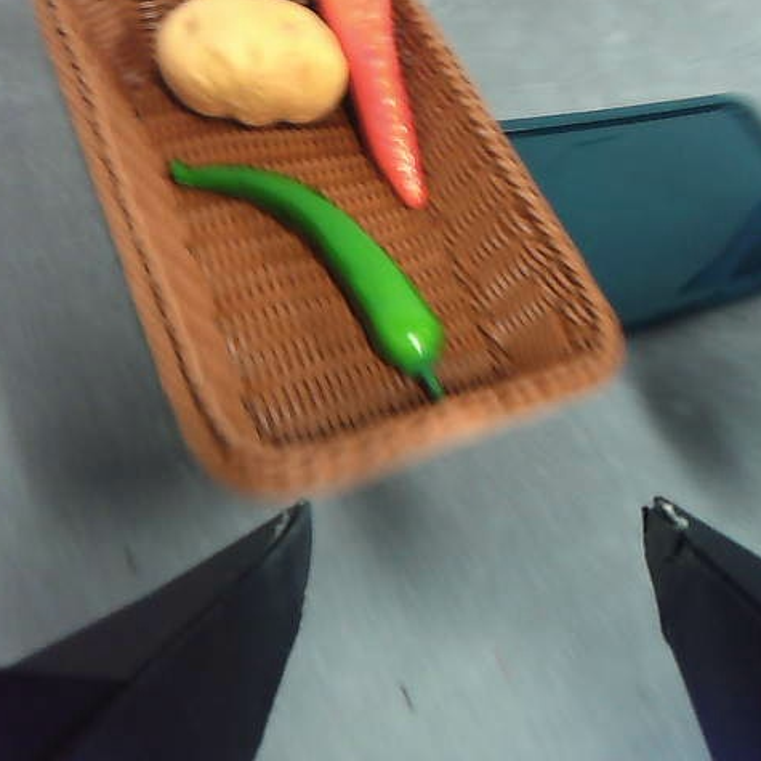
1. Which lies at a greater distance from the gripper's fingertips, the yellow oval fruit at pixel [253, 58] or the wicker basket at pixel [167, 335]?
The yellow oval fruit
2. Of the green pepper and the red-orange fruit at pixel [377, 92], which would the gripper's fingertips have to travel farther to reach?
The red-orange fruit
